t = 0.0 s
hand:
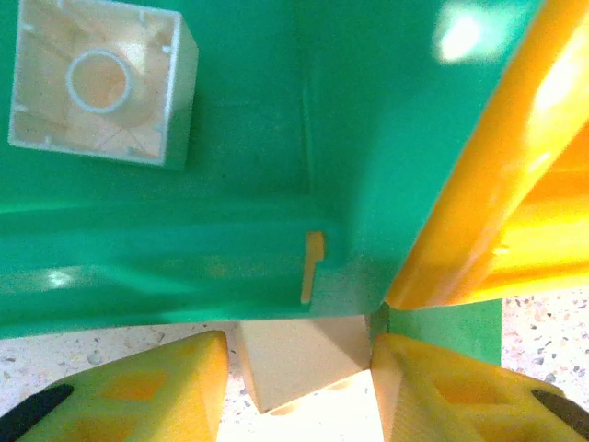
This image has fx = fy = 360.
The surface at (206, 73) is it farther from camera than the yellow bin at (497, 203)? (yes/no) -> Yes.
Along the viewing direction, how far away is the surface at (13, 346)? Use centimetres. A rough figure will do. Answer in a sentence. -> The image puts the surface at (13, 346) at a depth of 10 cm.
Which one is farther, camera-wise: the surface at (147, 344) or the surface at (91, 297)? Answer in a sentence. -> Checking the surface at (147, 344) against the surface at (91, 297), the farther from the camera turns out to be the surface at (147, 344).
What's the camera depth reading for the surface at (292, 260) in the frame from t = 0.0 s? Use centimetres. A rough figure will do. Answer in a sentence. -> Seen from the camera, the surface at (292, 260) in the frame from t = 0.0 s lies at a depth of 6 cm.
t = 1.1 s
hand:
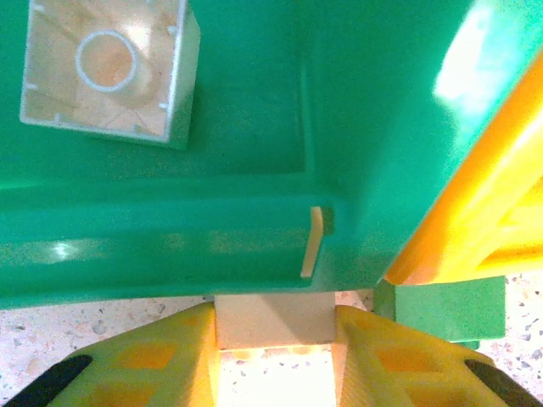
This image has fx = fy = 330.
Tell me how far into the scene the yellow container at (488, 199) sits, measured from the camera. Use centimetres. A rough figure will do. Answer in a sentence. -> The image puts the yellow container at (488, 199) at a depth of 4 cm.
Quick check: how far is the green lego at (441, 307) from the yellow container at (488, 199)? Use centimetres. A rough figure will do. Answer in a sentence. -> As the crow flies, the green lego at (441, 307) to the yellow container at (488, 199) is 5 cm.
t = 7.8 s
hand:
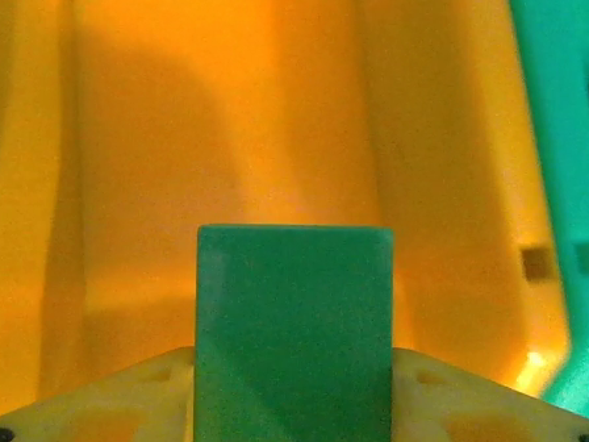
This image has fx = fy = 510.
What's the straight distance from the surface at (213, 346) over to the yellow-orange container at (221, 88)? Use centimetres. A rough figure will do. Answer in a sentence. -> The 3D distance between the surface at (213, 346) and the yellow-orange container at (221, 88) comes to 11 cm.
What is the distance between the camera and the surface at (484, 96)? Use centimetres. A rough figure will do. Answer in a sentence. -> From where the picture was taken, the surface at (484, 96) is about 10 cm away.
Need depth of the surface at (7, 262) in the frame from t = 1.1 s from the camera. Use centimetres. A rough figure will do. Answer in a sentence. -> The camera's distance to the surface at (7, 262) in the frame from t = 1.1 s comes out to 6 cm.
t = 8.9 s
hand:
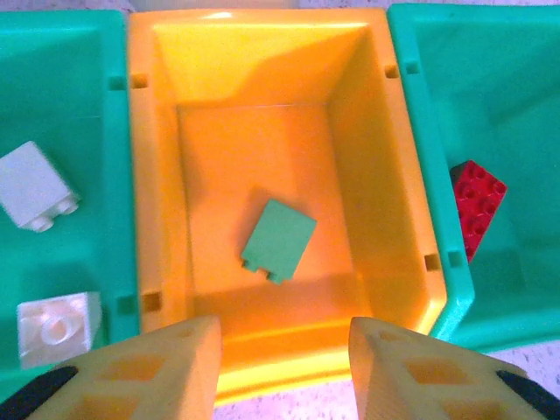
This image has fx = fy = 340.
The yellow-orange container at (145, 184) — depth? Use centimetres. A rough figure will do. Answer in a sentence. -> Looking through the camera, the yellow-orange container at (145, 184) is about 13 cm away.
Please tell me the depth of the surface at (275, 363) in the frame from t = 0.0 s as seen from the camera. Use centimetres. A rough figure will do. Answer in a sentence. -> From where the picture was taken, the surface at (275, 363) in the frame from t = 0.0 s is about 8 cm away.
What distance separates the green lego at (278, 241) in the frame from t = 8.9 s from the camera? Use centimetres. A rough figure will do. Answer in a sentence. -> The estimated depth of the green lego at (278, 241) in the frame from t = 8.9 s from the camera is 20 cm.
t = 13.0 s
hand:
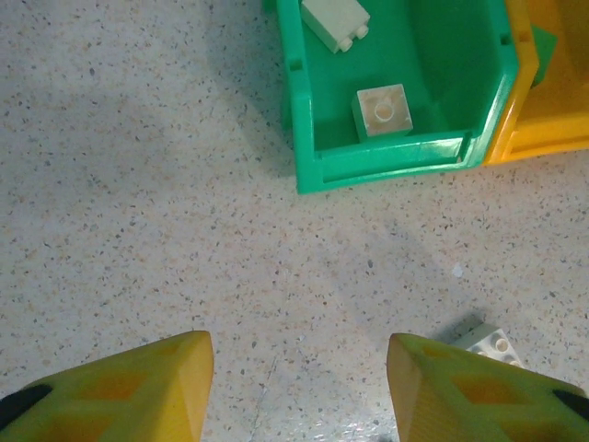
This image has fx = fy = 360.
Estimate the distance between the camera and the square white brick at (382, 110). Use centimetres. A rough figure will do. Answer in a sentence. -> The camera sees the square white brick at (382, 110) at a depth of 23 cm.
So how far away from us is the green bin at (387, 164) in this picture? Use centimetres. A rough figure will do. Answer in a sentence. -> The depth at the green bin at (387, 164) is 22 cm.
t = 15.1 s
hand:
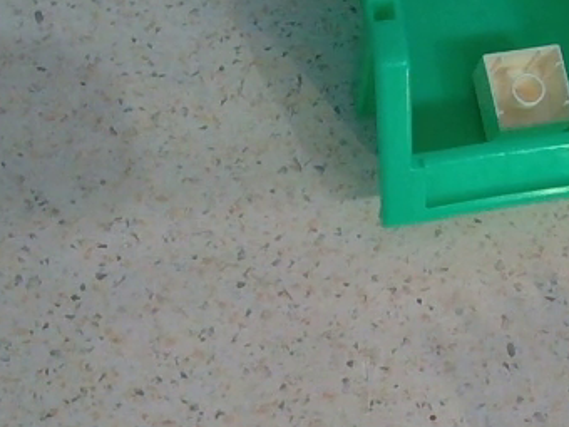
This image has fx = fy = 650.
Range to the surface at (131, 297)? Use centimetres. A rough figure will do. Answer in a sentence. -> Looking through the camera, the surface at (131, 297) is about 26 cm away.
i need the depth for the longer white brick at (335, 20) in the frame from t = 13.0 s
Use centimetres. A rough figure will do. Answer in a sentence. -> The range from the camera to the longer white brick at (335, 20) in the frame from t = 13.0 s is 25 cm.
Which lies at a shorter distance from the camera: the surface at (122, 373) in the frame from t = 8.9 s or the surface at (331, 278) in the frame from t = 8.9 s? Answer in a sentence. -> Between the surface at (122, 373) in the frame from t = 8.9 s and the surface at (331, 278) in the frame from t = 8.9 s, the one closer to the camera is the surface at (122, 373) in the frame from t = 8.9 s.
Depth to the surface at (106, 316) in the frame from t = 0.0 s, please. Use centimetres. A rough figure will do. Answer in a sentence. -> Seen from the camera, the surface at (106, 316) in the frame from t = 0.0 s lies at a depth of 7 cm.
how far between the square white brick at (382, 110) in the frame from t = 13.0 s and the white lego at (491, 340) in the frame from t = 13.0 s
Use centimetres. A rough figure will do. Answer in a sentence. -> Going straight from the square white brick at (382, 110) in the frame from t = 13.0 s to the white lego at (491, 340) in the frame from t = 13.0 s covers 16 cm.
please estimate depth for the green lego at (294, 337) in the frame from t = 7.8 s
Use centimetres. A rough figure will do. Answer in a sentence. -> From where the picture was taken, the green lego at (294, 337) in the frame from t = 7.8 s is about 8 cm away.
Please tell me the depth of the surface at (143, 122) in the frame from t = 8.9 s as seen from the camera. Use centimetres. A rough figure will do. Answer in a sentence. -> The distance between the lens and the surface at (143, 122) in the frame from t = 8.9 s is 14 cm.
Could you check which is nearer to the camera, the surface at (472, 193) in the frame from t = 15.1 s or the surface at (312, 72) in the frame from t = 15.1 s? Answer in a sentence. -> The surface at (472, 193) in the frame from t = 15.1 s and the surface at (312, 72) in the frame from t = 15.1 s differ in depth, and the closer of them is the surface at (472, 193) in the frame from t = 15.1 s.
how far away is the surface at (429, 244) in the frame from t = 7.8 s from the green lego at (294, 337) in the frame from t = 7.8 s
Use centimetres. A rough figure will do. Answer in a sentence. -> The straight-line distance between the green lego at (294, 337) in the frame from t = 7.8 s and the surface at (429, 244) in the frame from t = 7.8 s is 7 cm.
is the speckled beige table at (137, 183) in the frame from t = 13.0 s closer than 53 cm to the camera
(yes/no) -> Yes.
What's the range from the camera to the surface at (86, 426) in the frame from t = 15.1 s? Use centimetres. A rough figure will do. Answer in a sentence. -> The estimated depth of the surface at (86, 426) in the frame from t = 15.1 s from the camera is 25 cm.
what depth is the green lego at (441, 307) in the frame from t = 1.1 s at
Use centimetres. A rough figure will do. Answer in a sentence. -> The green lego at (441, 307) in the frame from t = 1.1 s has a depth from the camera of 9 cm.
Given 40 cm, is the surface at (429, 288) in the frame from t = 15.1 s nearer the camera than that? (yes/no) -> Yes.
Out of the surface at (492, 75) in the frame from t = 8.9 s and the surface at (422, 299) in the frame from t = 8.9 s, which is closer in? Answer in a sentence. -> Of the surface at (492, 75) in the frame from t = 8.9 s and the surface at (422, 299) in the frame from t = 8.9 s, the lower depth value goes to the surface at (422, 299) in the frame from t = 8.9 s.
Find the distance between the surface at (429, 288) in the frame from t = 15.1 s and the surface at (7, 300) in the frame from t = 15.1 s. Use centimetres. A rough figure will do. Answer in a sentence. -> A string stretched from the surface at (429, 288) in the frame from t = 15.1 s to the surface at (7, 300) in the frame from t = 15.1 s would measure 16 cm.
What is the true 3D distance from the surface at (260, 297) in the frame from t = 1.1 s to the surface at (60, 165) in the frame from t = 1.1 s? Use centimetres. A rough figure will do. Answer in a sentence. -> Between the surface at (260, 297) in the frame from t = 1.1 s and the surface at (60, 165) in the frame from t = 1.1 s, the distance is 6 cm.
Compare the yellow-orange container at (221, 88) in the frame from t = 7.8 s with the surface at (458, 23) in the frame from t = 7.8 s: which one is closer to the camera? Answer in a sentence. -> Between the yellow-orange container at (221, 88) in the frame from t = 7.8 s and the surface at (458, 23) in the frame from t = 7.8 s, the one more in the foreground is the surface at (458, 23) in the frame from t = 7.8 s.
